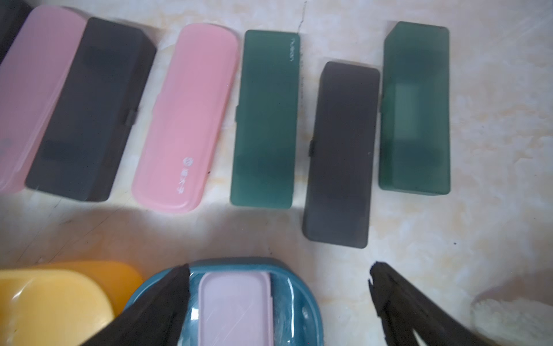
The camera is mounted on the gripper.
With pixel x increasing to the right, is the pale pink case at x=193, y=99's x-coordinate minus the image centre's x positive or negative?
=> negative
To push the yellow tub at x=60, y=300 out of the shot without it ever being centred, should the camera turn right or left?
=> right
